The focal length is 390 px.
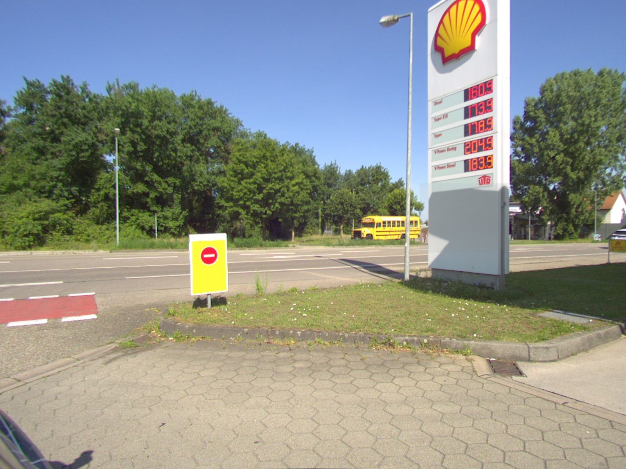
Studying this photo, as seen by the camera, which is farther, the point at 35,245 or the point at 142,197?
the point at 142,197

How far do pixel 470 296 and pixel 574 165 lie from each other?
204ft

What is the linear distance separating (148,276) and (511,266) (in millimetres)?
9593

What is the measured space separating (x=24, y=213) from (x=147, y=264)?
17.3 metres

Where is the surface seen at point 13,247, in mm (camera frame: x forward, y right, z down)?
(25223, -19259, 796)

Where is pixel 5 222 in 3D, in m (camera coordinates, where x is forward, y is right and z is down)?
(25.84, -20.25, -0.79)

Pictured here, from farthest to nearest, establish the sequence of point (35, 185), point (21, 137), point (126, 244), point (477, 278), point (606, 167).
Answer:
point (606, 167) → point (21, 137) → point (35, 185) → point (126, 244) → point (477, 278)

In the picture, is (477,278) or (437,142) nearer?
(477,278)

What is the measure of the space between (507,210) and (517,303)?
7.21 ft

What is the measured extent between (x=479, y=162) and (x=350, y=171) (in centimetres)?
6634

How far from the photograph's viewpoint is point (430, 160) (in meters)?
10.0

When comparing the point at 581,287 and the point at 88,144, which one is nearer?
the point at 581,287

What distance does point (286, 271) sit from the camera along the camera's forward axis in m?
13.3

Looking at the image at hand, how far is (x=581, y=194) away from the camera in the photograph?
2288 inches

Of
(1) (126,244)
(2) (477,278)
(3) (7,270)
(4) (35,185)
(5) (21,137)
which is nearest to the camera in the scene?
(2) (477,278)

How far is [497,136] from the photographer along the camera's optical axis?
8408 mm

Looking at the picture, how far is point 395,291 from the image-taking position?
870cm

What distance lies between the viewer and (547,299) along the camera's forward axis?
774 centimetres

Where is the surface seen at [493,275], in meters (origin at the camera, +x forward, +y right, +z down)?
(8.62, 3.99, 0.88)

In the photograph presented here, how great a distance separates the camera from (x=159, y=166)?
34.8m

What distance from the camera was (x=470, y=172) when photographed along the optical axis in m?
8.97

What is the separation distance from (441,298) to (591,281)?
5.29 m

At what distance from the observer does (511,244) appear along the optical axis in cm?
857
